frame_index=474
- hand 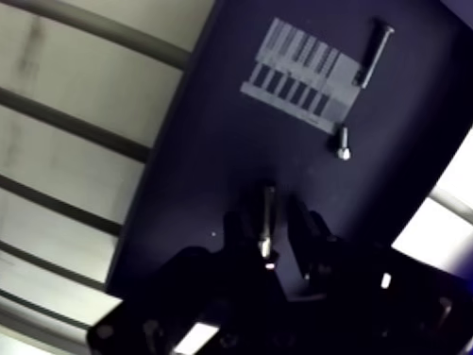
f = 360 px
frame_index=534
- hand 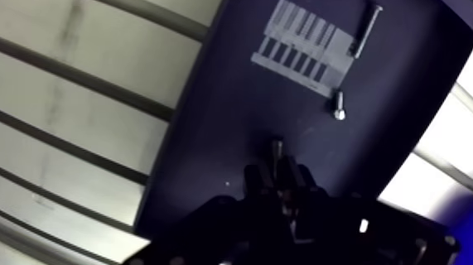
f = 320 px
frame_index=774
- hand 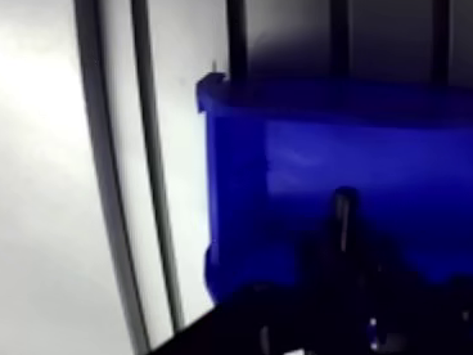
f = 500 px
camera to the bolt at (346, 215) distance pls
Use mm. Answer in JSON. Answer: {"value_mm": 172}
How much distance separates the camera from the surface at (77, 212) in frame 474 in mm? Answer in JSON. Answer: {"value_mm": 187}
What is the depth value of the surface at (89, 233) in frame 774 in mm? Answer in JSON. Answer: {"value_mm": 282}
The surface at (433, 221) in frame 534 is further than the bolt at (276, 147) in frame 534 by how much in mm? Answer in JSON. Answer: {"value_mm": 57}
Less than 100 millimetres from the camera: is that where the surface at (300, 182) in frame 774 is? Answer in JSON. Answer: {"value": false}
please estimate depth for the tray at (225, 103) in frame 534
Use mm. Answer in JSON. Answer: {"value_mm": 168}
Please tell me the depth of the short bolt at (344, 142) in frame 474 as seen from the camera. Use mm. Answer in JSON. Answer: {"value_mm": 163}
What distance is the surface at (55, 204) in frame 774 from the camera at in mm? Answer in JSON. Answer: {"value_mm": 277}
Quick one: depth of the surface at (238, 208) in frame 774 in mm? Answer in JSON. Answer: {"value_mm": 245}
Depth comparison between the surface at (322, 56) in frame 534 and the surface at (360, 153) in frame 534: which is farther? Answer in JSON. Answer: {"value": "surface at (360, 153) in frame 534"}
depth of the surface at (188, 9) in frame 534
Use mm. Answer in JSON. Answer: {"value_mm": 149}
